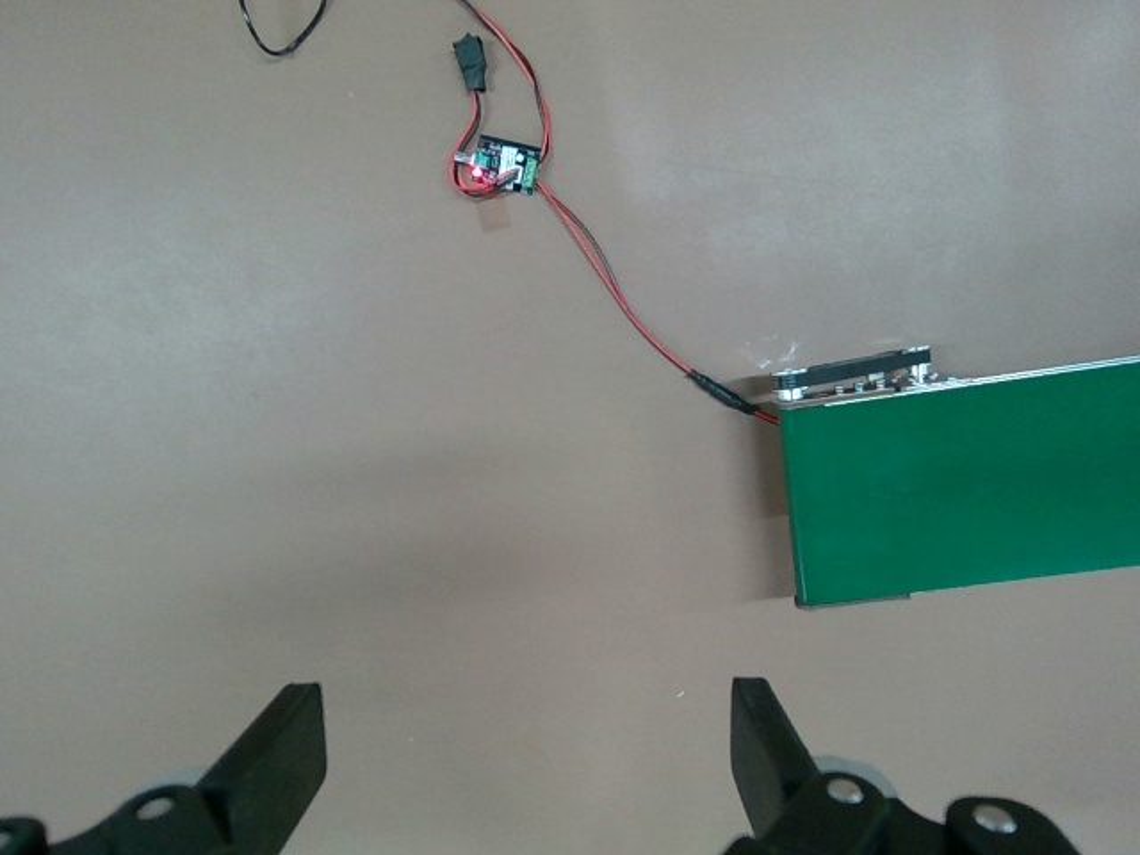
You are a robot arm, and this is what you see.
Could you tell me the width of the small circuit board?
A. 6 cm
B. 2 cm
C. 4 cm
D. 1 cm
=> C
Next: overall length of the small circuit board. In cm, please. A rough figure will do.
=> 5 cm
